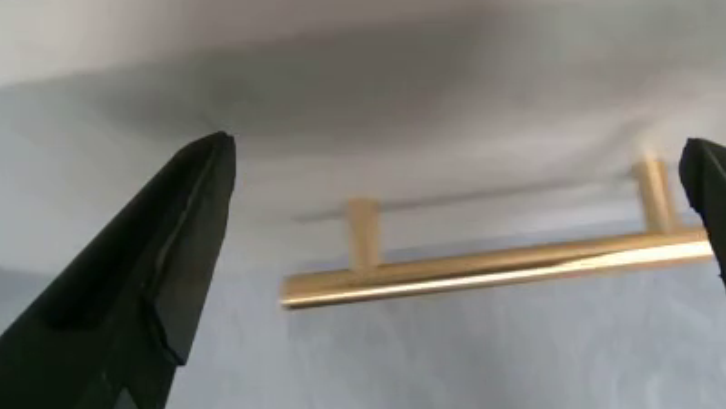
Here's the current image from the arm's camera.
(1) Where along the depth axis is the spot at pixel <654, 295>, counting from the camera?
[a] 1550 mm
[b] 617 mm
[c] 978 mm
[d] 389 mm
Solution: [b] 617 mm
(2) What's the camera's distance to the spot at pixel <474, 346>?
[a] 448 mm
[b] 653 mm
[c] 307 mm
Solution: [b] 653 mm
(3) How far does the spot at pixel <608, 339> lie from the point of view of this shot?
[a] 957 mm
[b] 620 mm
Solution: [b] 620 mm
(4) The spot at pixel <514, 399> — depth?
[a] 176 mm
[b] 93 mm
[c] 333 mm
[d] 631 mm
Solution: [d] 631 mm
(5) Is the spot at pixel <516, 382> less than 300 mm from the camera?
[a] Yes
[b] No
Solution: [b] No
